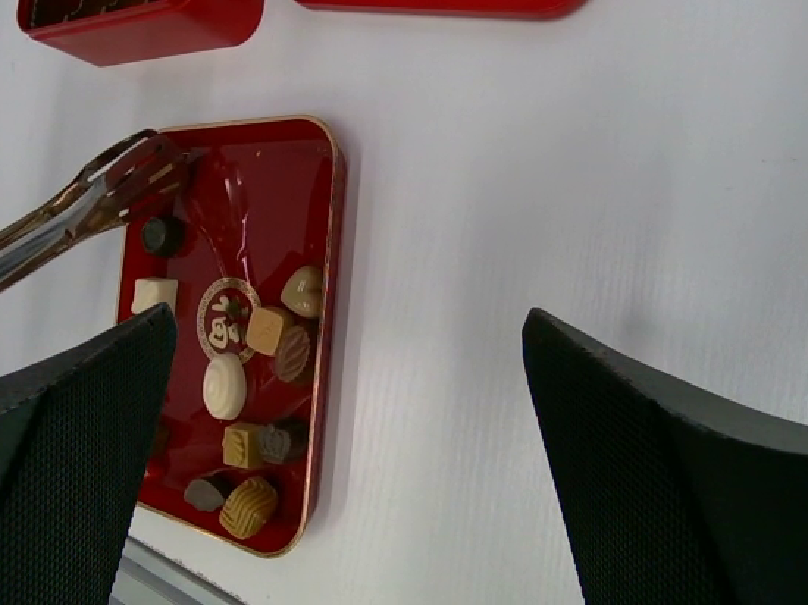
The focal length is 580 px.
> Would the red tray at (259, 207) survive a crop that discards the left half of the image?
no
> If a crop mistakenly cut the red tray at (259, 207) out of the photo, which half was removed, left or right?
left
